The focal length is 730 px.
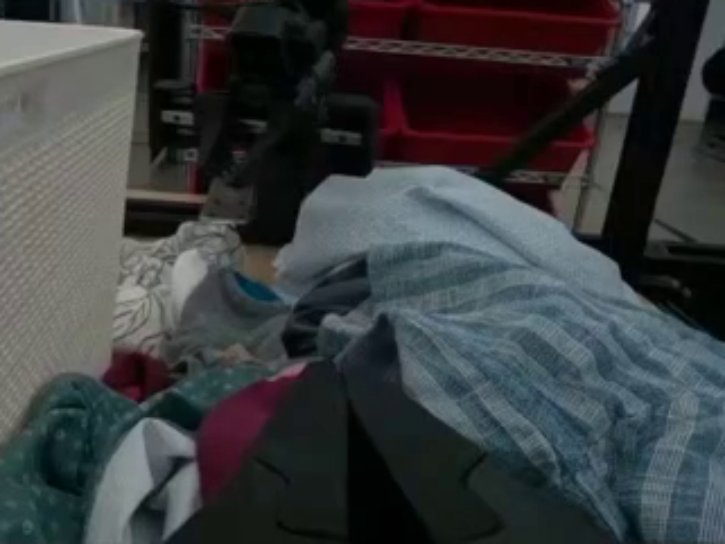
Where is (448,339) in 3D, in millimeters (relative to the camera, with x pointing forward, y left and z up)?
(257, -29, -23)

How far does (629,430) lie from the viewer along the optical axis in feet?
0.79

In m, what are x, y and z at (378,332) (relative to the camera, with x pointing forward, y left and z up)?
(0.284, -0.005, -0.023)

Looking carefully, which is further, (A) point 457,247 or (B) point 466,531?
(A) point 457,247

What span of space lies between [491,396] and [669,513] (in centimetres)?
5.9

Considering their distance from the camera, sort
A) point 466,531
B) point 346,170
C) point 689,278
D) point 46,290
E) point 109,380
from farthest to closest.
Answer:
point 689,278 > point 346,170 > point 109,380 > point 46,290 > point 466,531

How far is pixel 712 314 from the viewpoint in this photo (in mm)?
883

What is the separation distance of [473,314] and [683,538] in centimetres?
9.7

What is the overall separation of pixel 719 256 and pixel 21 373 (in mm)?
845

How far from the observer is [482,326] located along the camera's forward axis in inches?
10.39

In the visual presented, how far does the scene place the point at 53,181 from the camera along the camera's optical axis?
0.23 metres

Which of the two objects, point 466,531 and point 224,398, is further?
point 224,398

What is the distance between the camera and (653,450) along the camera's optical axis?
237 millimetres

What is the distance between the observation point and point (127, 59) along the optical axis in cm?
32.1

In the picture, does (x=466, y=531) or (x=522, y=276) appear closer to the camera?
(x=466, y=531)

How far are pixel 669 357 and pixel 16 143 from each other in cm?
22.4

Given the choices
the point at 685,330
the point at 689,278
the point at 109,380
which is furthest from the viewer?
the point at 689,278

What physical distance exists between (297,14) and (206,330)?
262mm

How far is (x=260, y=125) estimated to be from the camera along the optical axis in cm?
56.6

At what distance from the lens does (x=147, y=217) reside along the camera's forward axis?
2.517 feet

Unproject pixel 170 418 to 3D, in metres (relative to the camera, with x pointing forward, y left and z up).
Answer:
(0.246, 0.066, -0.051)

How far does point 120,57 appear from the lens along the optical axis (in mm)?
305

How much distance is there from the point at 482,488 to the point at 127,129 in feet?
1.04
